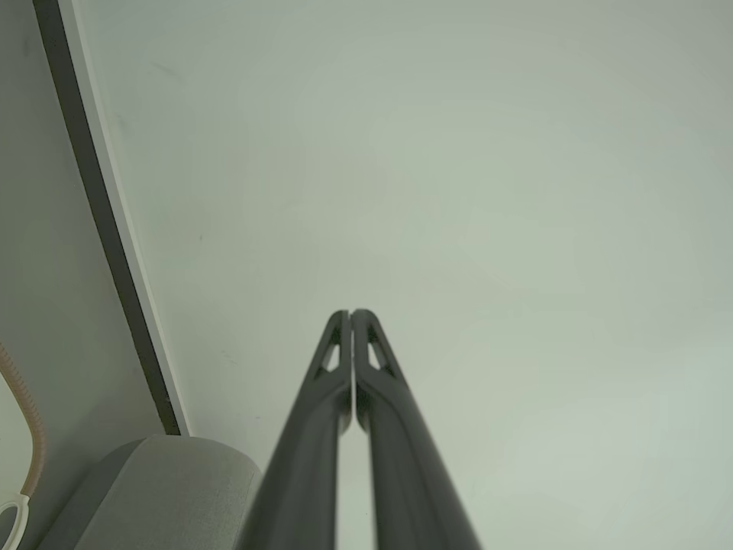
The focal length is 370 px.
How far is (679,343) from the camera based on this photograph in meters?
0.791

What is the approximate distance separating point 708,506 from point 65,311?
172.8cm

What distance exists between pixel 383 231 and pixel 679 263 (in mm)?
556

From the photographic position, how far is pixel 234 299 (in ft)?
2.469

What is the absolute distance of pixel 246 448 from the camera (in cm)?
97.0

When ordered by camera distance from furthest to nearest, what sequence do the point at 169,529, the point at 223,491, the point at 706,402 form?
the point at 706,402
the point at 223,491
the point at 169,529

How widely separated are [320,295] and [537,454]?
0.721 meters

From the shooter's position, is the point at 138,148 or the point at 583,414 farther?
the point at 583,414

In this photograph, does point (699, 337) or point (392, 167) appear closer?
point (392, 167)

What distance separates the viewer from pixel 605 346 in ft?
2.632

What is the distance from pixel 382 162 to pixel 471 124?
0.498ft

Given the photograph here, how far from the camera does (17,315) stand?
507 millimetres

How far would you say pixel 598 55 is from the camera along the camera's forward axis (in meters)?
0.567

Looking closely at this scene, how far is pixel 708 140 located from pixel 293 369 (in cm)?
86.8

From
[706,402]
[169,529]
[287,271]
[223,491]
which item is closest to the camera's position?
[169,529]

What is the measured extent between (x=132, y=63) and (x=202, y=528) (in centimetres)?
72.8

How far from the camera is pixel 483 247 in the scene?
70.7cm

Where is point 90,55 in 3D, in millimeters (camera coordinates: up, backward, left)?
(344, -550, 428)

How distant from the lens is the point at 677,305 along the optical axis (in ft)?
2.461

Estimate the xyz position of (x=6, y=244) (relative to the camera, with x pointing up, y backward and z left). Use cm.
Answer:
(4.6, -49.0, 51.7)

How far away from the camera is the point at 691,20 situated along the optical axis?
0.541 metres

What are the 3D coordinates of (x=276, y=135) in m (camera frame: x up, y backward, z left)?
(0.229, -0.612, 0.147)

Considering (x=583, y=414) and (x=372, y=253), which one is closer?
(x=372, y=253)
